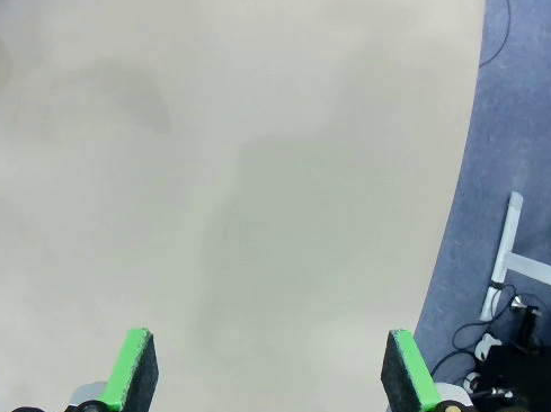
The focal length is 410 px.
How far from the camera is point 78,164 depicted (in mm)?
301

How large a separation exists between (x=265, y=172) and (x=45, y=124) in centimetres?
18.9

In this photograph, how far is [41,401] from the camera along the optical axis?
12.03 inches

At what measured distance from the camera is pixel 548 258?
4.883 ft

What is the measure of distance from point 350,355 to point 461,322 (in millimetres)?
1307

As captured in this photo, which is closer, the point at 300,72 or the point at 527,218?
the point at 300,72

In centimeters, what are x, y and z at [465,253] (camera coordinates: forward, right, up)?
(141.0, 72.2, -17.1)

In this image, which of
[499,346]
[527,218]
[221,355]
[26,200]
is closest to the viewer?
[26,200]

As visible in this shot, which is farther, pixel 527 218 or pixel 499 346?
pixel 527 218

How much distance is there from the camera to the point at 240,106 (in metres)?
0.322

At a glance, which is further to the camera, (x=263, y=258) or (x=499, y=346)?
(x=499, y=346)

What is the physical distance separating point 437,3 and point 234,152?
9.99 inches

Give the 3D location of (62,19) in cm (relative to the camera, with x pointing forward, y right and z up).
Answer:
(28.8, -18.0, 16.3)

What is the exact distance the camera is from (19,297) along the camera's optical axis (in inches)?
11.72

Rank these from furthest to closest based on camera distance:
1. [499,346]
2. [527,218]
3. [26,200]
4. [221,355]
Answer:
1. [527,218]
2. [499,346]
3. [221,355]
4. [26,200]

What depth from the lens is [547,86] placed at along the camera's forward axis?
1414 millimetres

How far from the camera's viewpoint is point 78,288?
1.007ft

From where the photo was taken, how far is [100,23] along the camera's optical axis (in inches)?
11.59

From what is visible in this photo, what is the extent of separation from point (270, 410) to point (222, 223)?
0.603 ft

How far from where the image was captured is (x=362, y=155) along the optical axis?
34.4 cm

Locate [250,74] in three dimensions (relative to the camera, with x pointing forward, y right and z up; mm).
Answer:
(321, -20, 108)

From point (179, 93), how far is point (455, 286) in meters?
1.400

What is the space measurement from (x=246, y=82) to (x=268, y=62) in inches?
1.02
